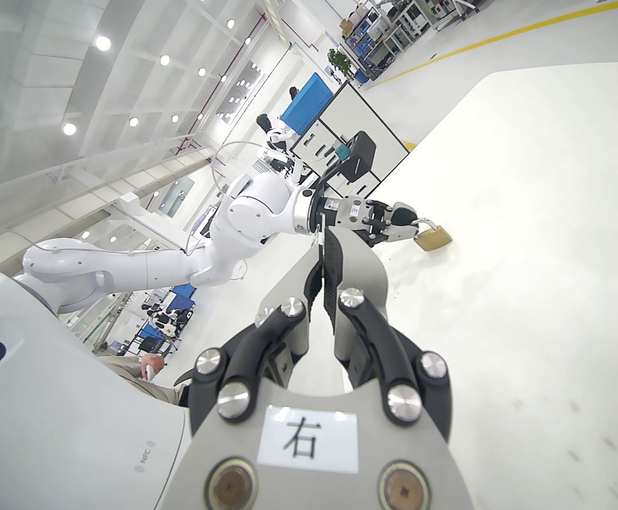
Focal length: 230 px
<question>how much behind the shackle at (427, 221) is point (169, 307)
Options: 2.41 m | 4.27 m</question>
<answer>4.27 m</answer>
